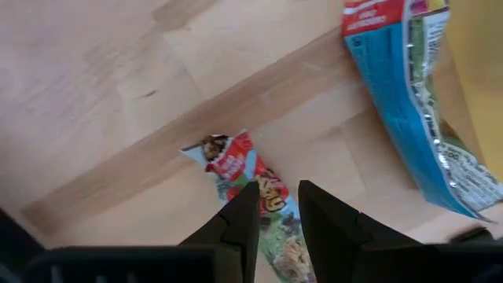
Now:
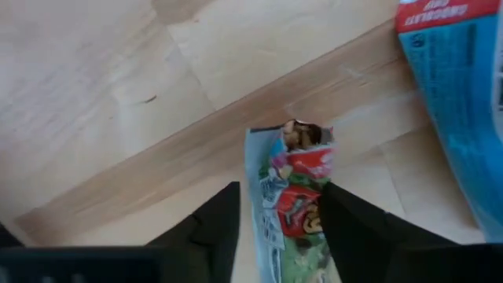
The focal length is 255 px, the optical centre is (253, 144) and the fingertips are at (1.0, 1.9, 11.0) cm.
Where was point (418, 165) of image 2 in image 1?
[368, 140]
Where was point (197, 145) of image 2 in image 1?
[192, 130]
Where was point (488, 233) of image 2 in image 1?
[425, 192]
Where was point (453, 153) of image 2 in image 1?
[392, 130]
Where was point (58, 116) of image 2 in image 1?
[67, 111]
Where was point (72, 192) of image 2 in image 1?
[77, 181]
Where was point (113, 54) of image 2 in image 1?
[118, 57]
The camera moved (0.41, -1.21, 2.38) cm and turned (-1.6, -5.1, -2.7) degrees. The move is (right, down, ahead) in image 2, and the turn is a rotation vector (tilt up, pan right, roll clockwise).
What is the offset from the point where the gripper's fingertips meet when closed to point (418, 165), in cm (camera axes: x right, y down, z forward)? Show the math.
Same point in image 1: (368, 140)
Lens distortion: small
Corrected for the turn = (368, 140) rotated by (1.6, 5.1, 2.7) degrees = (397, 139)
Shift in y = 139 − 165 = -26 px
Pixels from centre = 139 − 144 = -5 px
Depth = (focal length × move down − pixels from centre × move ahead) / shift = (255 × (-1.21) − (-5) × 2.38) / (-26) = (-308.55 − (-11.9)) / (-26) = -296.65 / (-26) = 11.4 cm
Right of the camera = (x − centre x) × depth / focal length = (418 − 253) × 11.4 / 255 = 7.4 cm
Down from the camera = (y − centre y) × depth / focal length = (165 − 144) × 11.4 / 255 = 0.9 cm
From the fingertips = (right, down, depth) − fingertips = (7.4, 0.9, 11.4) − (1.0, 1.9, 11.0) = (6.4, -1.0, 0.4) cm
Is that point where the fingertips would close? no
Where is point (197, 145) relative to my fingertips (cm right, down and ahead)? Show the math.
Same point in image 1: (192, 130)
Lens distortion: small
Corrected for the turn = (192, 130) rotated by (1.6, 5.1, 2.7) degrees = (216, 121)
Shift in y = 121 − 145 = -24 px
Pixels from centre = 121 − 144 = -23 px
Depth = (focal length × move down − pixels from centre × move ahead) / shift = (255 × (-1.21) − (-23) × 2.38) / (-24) = (-308.55 − (-54.74)) / (-24) = -253.81 / (-24) = 10.6 cm
Right of the camera = (x − centre x) × depth / focal length = (197 − 253) × 10.6 / 255 = -2.3 cm
Down from the camera = (y − centre y) × depth / focal length = (145 − 144) × 10.6 / 255 = 0.0 cm
From the fingertips = (right, down, depth) − fingertips = (-2.3, 0.0, 10.6) − (1.0, 1.9, 11.0) = (-3.3, -1.9, -0.4) cm
Is that point where the fingertips would close? no
